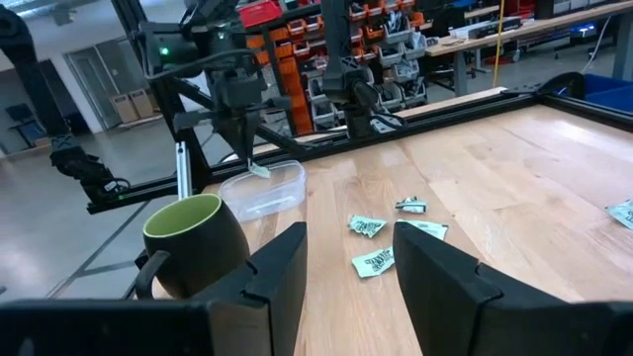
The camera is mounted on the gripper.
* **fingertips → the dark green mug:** 24.7cm.
